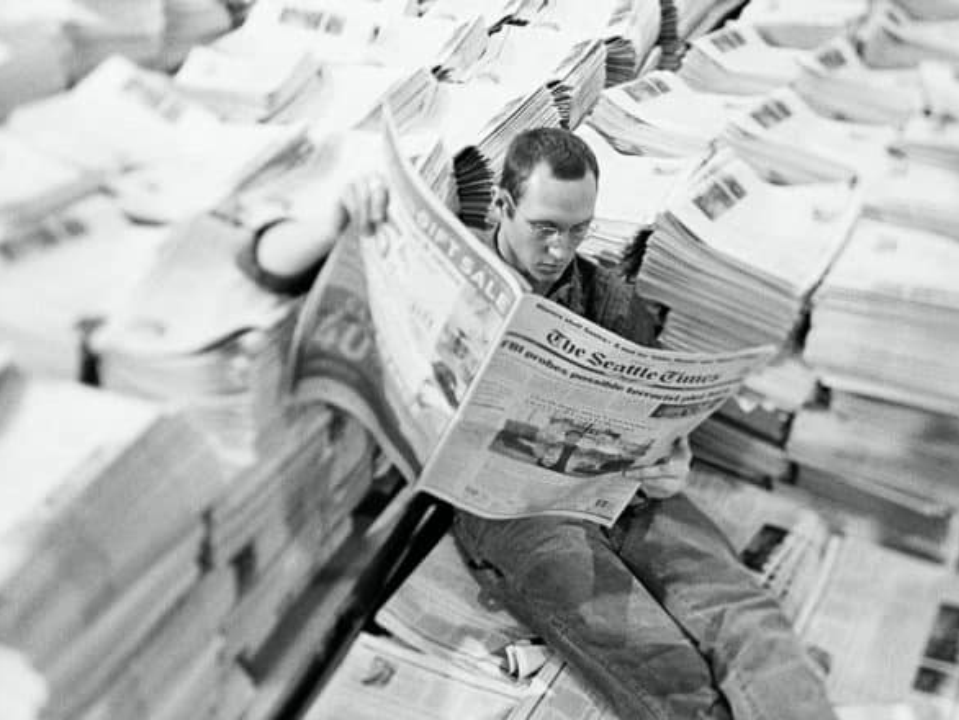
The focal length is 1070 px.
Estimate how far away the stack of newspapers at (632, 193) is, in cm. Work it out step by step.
Edge pixels: (590, 125), (590, 257)
Physical span: about 25.3 cm
Span in the image = 257 - 125 = 132 px
Distance = focal length * physical span / span in the image = 1070 * 25.3 / 132 = 205.1 cm
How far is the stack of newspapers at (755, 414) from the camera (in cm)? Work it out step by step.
Edge pixels: (788, 356), (757, 484)
Physical span: about 25.6 cm
Span in the image = sqrt((788 - 757)^2 + (484 - 356)^2) = 132 px
Distance = focal length * physical span / span in the image = 1070 * 25.6 / 132 = 207.5 cm
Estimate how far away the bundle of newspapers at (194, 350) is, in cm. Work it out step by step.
Edge pixels: (256, 228), (162, 404)
Physical span: about 22.6 cm
Span in the image = sqrt((256 - 162)^2 + (404 - 228)^2) = 200 px
Distance = focal length * physical span / span in the image = 1070 * 22.6 / 200 = 120.9 cm
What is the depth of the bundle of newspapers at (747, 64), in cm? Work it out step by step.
Edge pixels: (682, 57), (798, 68)
Physical span: about 27.4 cm
Span in the image = sqrt((798 - 682)^2 + (68 - 57)^2) = 117 px
Distance = focal length * physical span / span in the image = 1070 * 27.4 / 117 = 250.6 cm
